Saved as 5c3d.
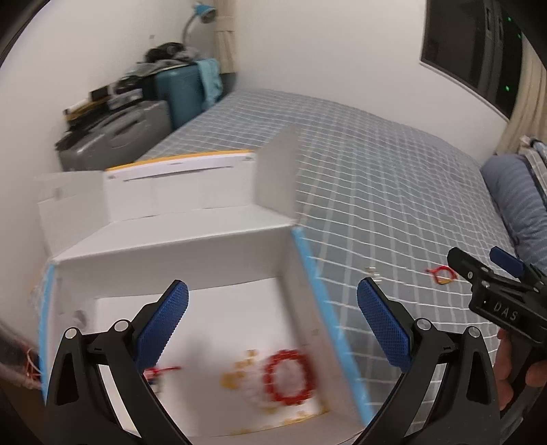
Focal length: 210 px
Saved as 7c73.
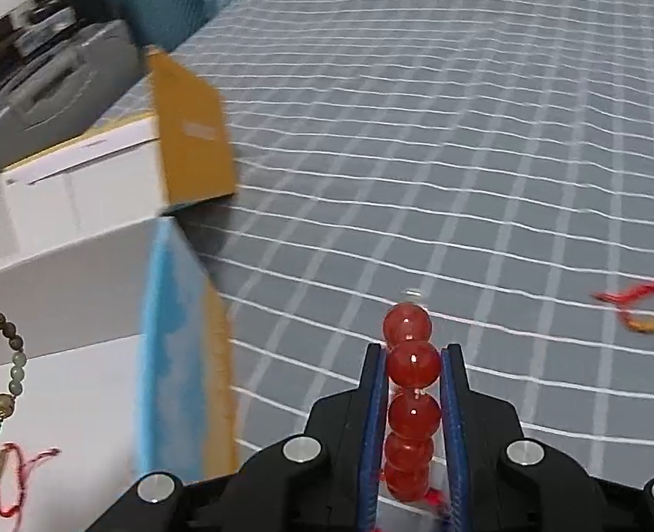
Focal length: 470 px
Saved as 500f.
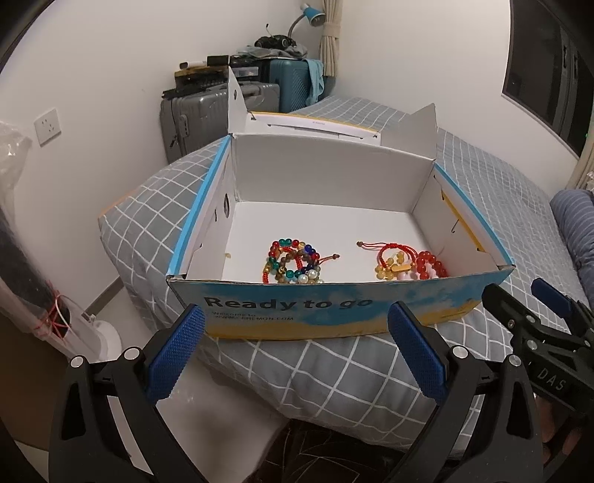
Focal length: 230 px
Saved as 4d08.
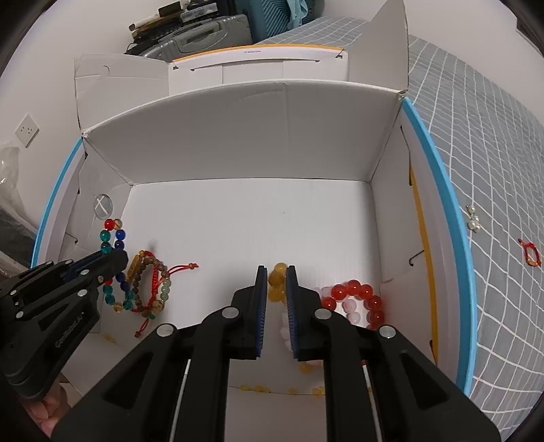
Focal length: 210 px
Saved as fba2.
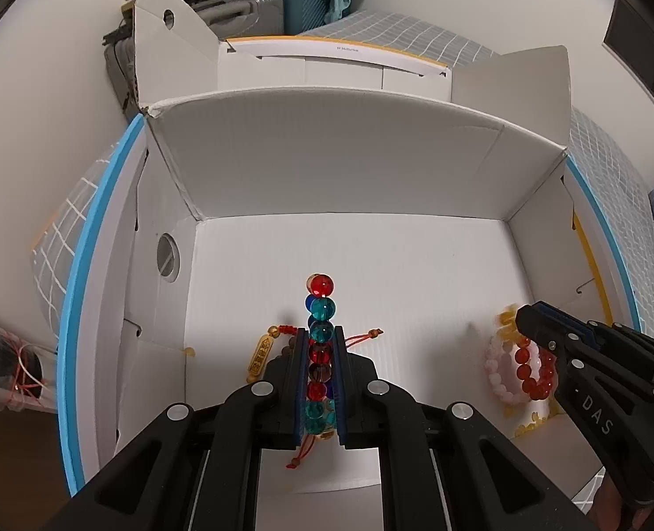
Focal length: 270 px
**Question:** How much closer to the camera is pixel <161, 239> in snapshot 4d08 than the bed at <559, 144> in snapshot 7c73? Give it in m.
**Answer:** 0.246 m.

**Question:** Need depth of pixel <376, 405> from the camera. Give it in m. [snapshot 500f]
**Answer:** 0.194 m.

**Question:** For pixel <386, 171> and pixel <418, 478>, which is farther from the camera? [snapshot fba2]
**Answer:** Pixel <386, 171>.

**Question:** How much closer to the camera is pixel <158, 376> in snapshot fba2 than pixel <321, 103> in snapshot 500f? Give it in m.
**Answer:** 0.858 m.

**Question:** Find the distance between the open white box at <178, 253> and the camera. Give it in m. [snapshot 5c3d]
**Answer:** 0.220 m.

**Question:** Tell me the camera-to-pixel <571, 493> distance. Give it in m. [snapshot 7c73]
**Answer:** 0.059 m.

